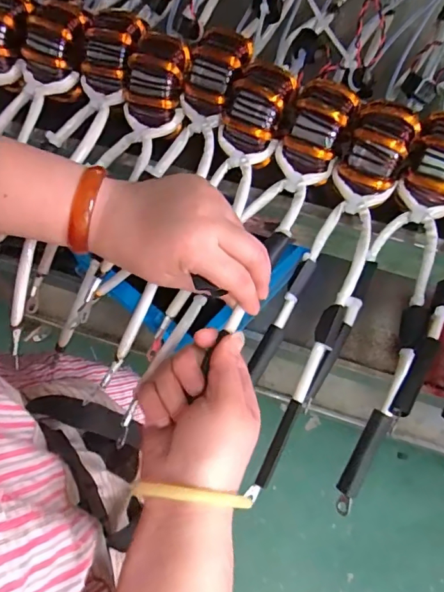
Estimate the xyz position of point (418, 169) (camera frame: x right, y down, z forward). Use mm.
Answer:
(150, -97, 353)

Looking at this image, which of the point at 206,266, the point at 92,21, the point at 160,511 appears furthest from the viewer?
the point at 92,21

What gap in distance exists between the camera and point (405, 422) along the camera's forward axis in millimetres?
1169

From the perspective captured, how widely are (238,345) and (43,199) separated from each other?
158 millimetres

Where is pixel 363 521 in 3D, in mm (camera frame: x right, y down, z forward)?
(349, 557, 1137)

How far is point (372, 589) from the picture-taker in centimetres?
109.0

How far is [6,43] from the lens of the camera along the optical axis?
1.321 ft

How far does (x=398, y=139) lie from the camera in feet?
1.154

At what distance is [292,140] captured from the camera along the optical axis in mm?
368

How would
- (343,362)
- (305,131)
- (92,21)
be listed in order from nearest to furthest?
(305,131)
(92,21)
(343,362)

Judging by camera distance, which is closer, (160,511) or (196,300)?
(160,511)

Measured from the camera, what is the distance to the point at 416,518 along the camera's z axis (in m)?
1.137

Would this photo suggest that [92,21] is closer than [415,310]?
No

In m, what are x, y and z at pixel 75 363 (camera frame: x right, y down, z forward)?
(-0.173, 0.080, 0.546)

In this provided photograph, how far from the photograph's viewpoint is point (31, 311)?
1.356 feet

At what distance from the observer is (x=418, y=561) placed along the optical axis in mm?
1116

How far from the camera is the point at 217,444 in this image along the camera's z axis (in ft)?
0.846

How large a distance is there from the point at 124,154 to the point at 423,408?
1.014 m

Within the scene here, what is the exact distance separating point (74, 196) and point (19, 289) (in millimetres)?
111

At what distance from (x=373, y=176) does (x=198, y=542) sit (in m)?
0.285

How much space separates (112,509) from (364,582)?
0.989 meters

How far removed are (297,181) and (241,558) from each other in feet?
3.434

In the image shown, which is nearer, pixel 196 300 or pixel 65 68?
pixel 196 300
